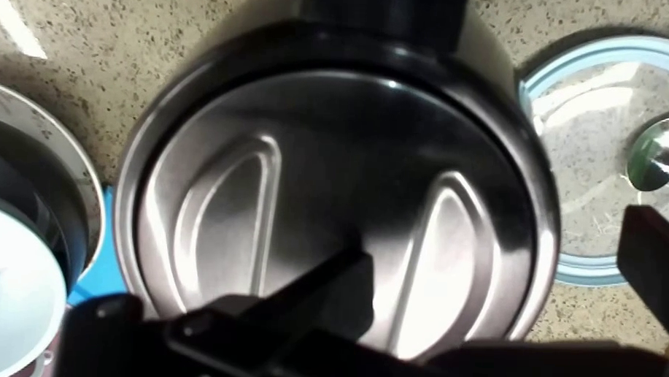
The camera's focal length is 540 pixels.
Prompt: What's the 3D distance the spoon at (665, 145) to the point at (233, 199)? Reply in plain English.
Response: Close to 32.0cm.

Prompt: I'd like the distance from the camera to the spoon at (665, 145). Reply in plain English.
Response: 34.4cm or so.

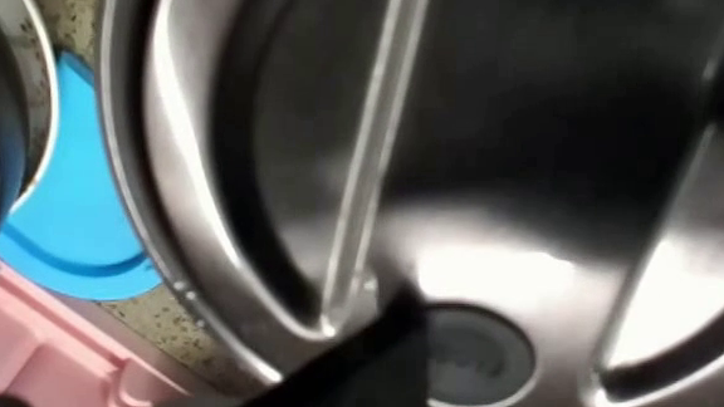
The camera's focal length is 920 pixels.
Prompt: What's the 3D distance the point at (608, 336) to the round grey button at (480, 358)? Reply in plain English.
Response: Close to 2.1cm.

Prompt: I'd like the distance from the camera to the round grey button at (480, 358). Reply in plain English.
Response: 14.9cm or so.

